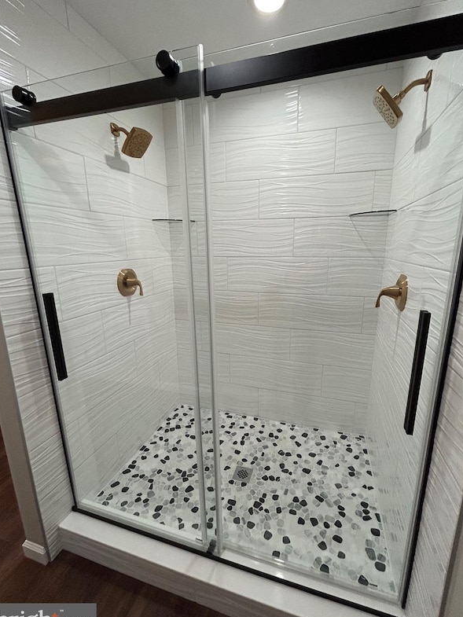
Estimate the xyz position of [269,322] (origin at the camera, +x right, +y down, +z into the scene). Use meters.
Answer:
(0.25, 0.09, 1.70)

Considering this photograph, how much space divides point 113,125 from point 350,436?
2120 mm

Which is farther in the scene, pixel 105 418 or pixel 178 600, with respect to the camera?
pixel 105 418

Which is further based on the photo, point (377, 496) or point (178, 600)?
point (377, 496)

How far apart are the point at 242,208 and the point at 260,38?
2.48 ft

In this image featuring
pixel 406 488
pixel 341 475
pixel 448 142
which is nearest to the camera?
pixel 448 142

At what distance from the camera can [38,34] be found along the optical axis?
94cm

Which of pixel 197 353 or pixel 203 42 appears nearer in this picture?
pixel 197 353

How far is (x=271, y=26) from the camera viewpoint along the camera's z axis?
1119 millimetres

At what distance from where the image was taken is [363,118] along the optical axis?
50.0 inches

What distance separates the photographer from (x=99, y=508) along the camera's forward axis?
122cm

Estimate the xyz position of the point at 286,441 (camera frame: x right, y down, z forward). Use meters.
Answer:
(0.35, 0.83, 1.67)

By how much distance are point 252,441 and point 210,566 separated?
722 millimetres

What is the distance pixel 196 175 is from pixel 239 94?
0.67m

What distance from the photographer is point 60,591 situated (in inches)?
40.5

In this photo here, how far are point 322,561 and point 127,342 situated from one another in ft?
4.14

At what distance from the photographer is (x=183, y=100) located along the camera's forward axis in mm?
740

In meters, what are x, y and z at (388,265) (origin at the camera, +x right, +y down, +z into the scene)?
(0.79, -0.22, 1.31)

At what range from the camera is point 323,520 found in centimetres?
118

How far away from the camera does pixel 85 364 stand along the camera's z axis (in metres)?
1.23

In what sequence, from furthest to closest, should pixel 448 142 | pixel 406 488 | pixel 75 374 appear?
1. pixel 75 374
2. pixel 406 488
3. pixel 448 142

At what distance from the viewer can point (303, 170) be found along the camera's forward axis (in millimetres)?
1426

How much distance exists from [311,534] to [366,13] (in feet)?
7.08
